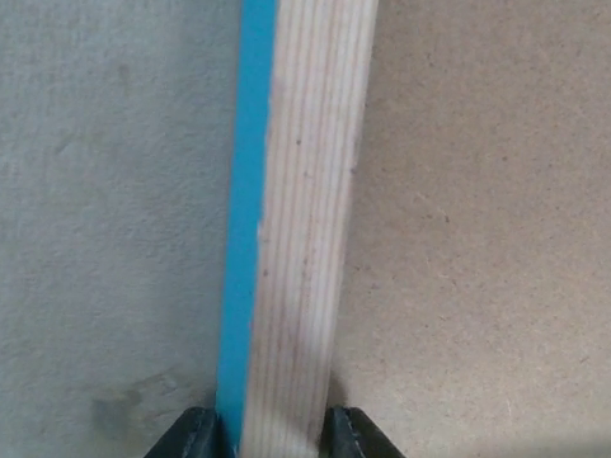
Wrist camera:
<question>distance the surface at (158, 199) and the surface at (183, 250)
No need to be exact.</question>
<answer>1 cm</answer>
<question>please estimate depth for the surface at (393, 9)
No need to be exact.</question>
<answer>9 cm</answer>
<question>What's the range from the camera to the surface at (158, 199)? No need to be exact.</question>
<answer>8 cm</answer>
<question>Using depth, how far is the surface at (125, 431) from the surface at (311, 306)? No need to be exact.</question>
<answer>5 cm</answer>
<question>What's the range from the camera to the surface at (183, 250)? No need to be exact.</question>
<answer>9 cm</answer>
